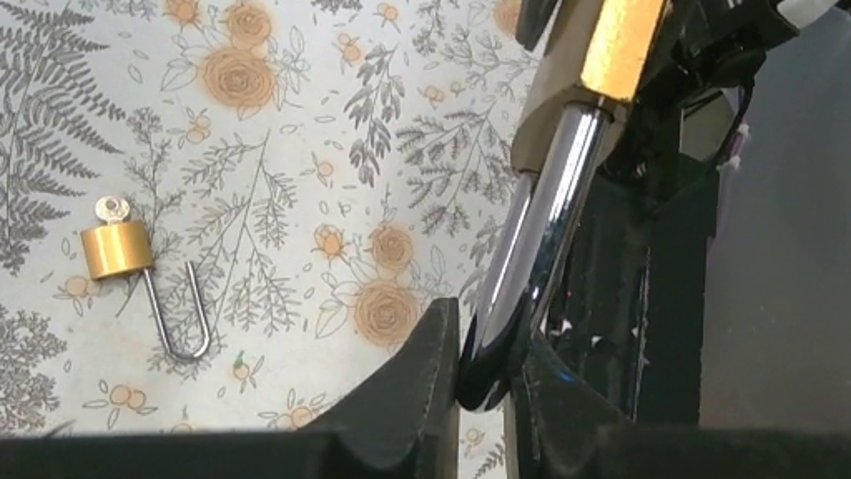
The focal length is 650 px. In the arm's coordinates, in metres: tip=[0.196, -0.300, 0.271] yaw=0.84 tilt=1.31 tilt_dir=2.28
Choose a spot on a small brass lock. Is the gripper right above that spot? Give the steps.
Small brass lock: at (117, 248)
Going straight down, the gripper lands at: (302, 432)
Offset right in the image ≈ -0.107 m
Offset up in the image ≈ 0.083 m
Image right, in the arm's axes = (cos(yaw), sin(yaw)) = (cos(0.84), sin(0.84)) = (0.667, 0.745)
Image up, in the arm's axes = (-sin(yaw), cos(yaw)) = (-0.745, 0.667)
Move = offset right × image right + offset up × image up = -0.107 × (0.667, 0.745) + 0.083 × (-0.745, 0.667) = (-0.133, -0.024) m
Target = tip + move = (0.196, -0.300) + (-0.133, -0.024) = (0.063, -0.324) m
Length of the move = √((-0.133)² + (-0.024)²) = 0.135 m
Lined up (within 0.02 m)? 0.135 ≥ 0.02, so no
